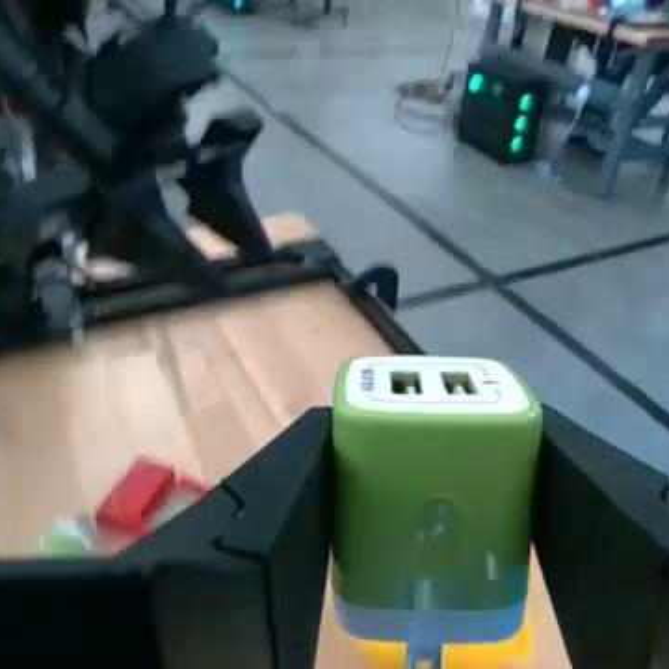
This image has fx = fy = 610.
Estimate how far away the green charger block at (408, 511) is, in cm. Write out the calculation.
Actual span ~ 2.9 cm
Edges: (335, 511), (530, 511)
Span in pixels = 530 - 335 = 195 px
Distance from the camera = focal length * actual span / span in pixels = 610 * 2.9 / 195 = 9.1 cm
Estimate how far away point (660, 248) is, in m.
2.89
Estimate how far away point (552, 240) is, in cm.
285.2
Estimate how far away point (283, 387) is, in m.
0.62
